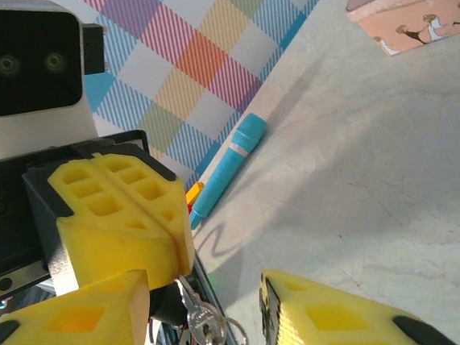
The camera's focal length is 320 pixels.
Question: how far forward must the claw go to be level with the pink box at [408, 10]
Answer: Approx. 300 millimeters.

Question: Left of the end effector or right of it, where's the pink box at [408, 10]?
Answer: Right, judging by the image.

